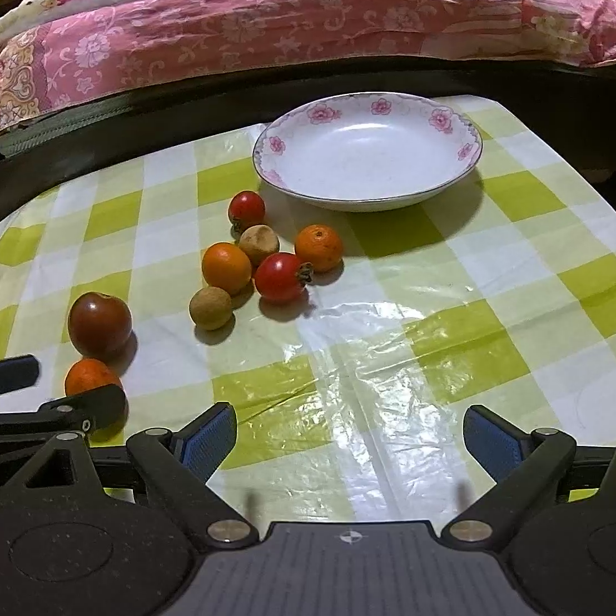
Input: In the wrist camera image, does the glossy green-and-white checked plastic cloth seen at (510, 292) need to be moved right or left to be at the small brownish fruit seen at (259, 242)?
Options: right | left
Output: left
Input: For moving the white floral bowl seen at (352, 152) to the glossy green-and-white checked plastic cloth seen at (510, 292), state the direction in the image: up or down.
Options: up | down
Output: down
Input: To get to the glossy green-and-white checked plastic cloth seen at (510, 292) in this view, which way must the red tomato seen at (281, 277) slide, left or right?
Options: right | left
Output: right
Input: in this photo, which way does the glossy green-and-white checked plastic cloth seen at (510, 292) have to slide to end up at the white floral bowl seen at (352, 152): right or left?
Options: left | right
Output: left
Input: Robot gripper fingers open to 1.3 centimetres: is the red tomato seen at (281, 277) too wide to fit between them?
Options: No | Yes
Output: Yes
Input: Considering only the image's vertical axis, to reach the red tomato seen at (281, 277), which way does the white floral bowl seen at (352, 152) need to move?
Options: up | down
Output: down
